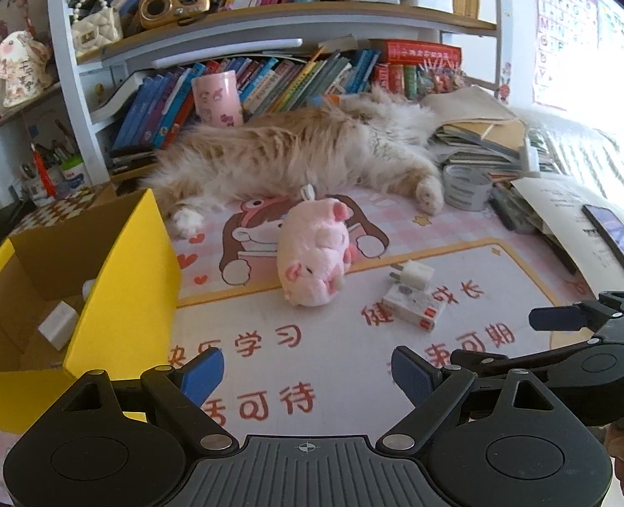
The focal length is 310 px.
Input: Q: distance between the cartoon mat located at <328, 363> and the spot at pixel <291, 354>, in centimetres? A rough figure will do.
Output: 3cm.
Input: If you stretched a string from the cat located at <307, 151> straight to the spot at pixel <277, 201>, how long would it be, in centimetres? A rough figure will do.
Output: 9cm.
Input: Is the spot at pixel <327, 237> located more distant from the camera compared to the cat located at <307, 151>?
Output: Nope.
Input: How far does the camera sit from the cartoon mat located at <328, 363>, in centimetres? A rough figure will do.
Output: 25cm.
